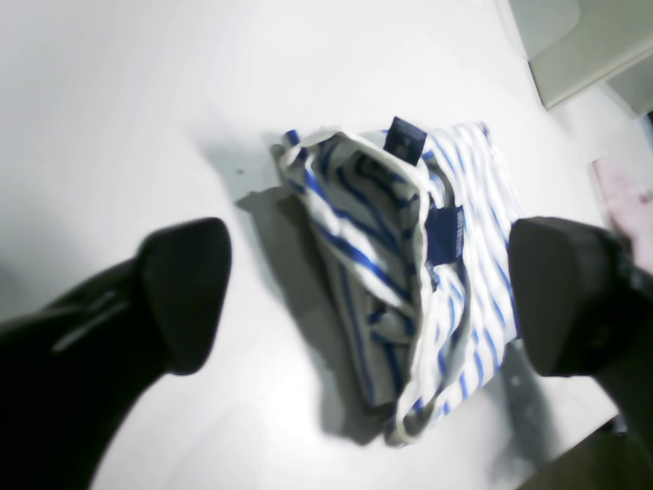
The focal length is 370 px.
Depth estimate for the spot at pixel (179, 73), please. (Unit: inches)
8.9 inches
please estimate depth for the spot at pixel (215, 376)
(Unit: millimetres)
182 millimetres
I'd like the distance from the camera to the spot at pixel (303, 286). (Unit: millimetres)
222 millimetres
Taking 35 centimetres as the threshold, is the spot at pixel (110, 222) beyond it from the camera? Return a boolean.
False
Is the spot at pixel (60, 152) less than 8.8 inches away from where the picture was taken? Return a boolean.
True
